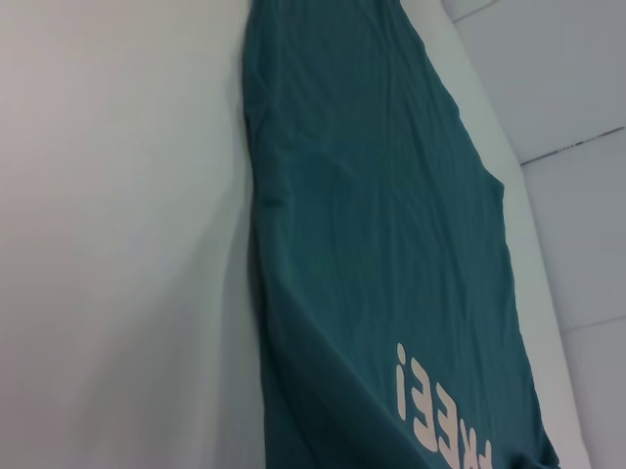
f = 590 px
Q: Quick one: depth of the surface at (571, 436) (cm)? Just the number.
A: 80.3
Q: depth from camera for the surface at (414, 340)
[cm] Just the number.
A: 39.3
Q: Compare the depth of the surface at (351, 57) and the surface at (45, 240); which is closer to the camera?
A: surface at (45, 240)
